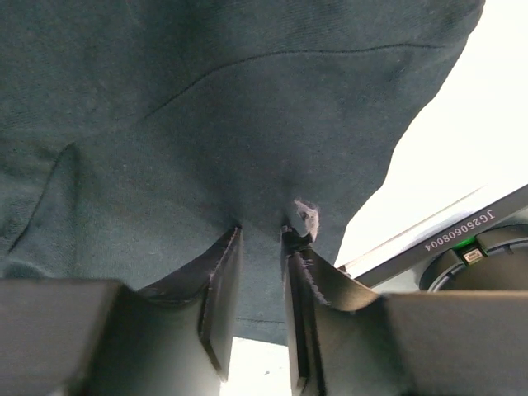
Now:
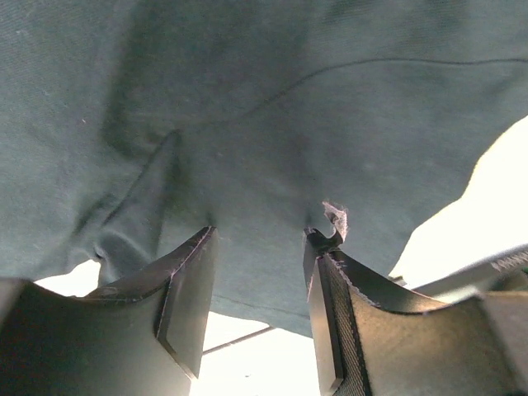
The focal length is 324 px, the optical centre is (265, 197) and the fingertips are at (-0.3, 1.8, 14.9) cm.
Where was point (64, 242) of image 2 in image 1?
out of view
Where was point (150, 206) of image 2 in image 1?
[57, 229]
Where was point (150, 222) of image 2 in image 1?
[59, 246]
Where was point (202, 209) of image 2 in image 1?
[121, 225]
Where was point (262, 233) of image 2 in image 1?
[192, 243]
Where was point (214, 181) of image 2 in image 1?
[126, 194]
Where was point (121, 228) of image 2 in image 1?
[27, 255]
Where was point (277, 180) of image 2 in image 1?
[193, 186]
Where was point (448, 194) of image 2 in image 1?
[370, 183]
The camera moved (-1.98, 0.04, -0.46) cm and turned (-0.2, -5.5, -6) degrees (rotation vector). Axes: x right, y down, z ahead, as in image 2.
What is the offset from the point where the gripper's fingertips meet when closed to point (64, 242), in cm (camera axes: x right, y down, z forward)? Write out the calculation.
Match in image 1: out of view, so can't triangulate
Depth by eye: about 16.2 cm
Right of the camera = (x - centre x) * depth / focal length = (64 - 265) * 16.2 / 324 = -10.0 cm
Down from the camera = (y - centre y) * depth / focal length = (242 - 197) * 16.2 / 324 = 2.2 cm
Offset = (right, down, depth) - fingertips = (-10.0, 2.2, 16.2) - (-0.3, 1.8, 14.9) = (-9.7, 0.4, 1.3) cm
Between the fingers? no
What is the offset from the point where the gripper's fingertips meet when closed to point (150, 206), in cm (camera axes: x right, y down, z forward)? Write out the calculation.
Match in image 1: (57, 229)
Lens distortion: small
Corrected for the turn = (57, 229) rotated by (0.2, 5.5, 6) degrees = (97, 207)
Shift in x = 97 - 150 = -53 px
Pixels from centre = 97 - 265 = -168 px
Depth = (focal length * move right - pixels from centre * move ahead) / shift = (324 * (-1.98) - (-168) * (-0.46)) / (-53) = (-641.52 - 77.28) / (-53) = -718.8 / (-53) = 13.6 cm
Right of the camera = (x - centre x) * depth / focal length = (150 - 265) * 13.6 / 324 = -4.8 cm
Down from the camera = (y - centre y) * depth / focal length = (206 - 197) * 13.6 / 324 = 0.4 cm
Offset = (right, down, depth) - fingertips = (-4.8, 0.4, 13.6) - (-0.3, 1.8, 14.9) = (-4.5, -1.4, -1.3) cm
Between the fingers? no
